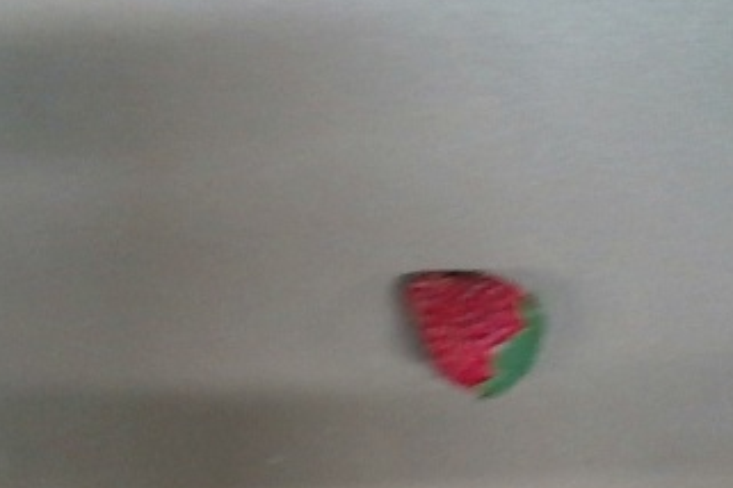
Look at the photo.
Question: To pick up the strawberry @ (480, 327), how wide is it across? I need it in cm. Leave out the unit.
Answer: 3.3

Question: Depth of the strawberry @ (480, 327) from the viewer? I need it in cm. Leave out the unit.
Answer: 23.2

